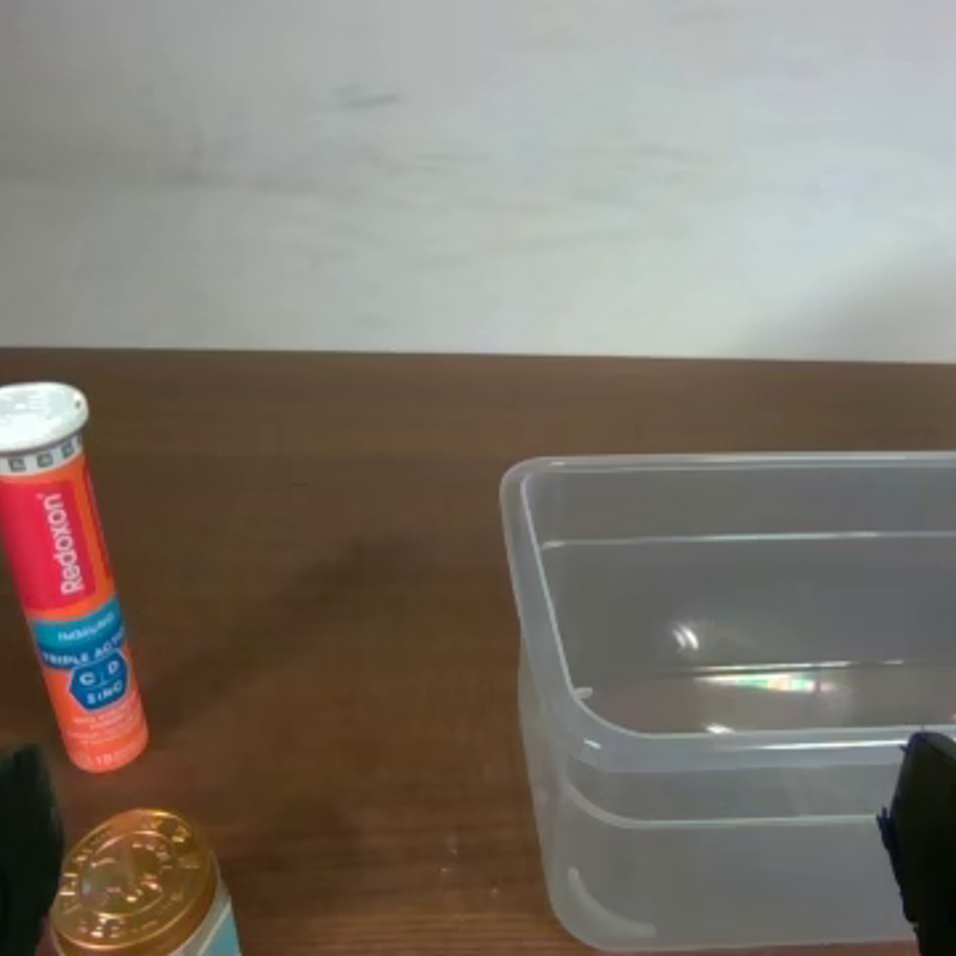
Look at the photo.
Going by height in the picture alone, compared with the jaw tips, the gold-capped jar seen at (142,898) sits lower.
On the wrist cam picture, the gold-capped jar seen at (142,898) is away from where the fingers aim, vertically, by 4 inches down.
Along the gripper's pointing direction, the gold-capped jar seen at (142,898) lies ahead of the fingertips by 3 inches.
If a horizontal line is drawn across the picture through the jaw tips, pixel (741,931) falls below it.
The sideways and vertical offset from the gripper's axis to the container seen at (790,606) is 5 inches right and 5 inches down.
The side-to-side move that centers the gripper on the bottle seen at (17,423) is 5 inches left.
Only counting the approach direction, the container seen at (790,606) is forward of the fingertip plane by 8 inches.
